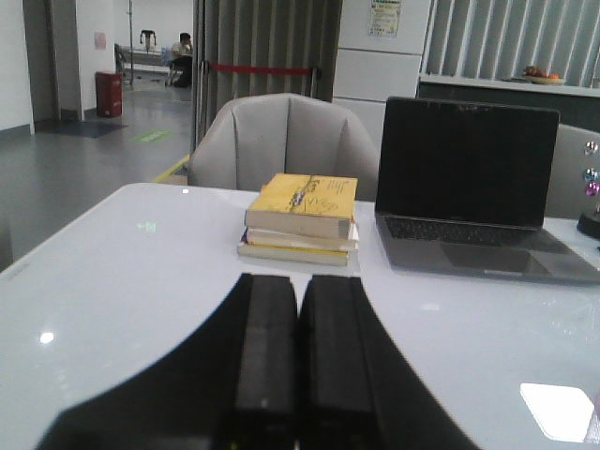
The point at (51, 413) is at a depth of 34.8 cm.
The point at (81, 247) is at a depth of 62.4 cm.
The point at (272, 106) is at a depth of 118.4 cm.
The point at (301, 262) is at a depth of 63.4 cm.
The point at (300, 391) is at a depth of 7.5 cm.
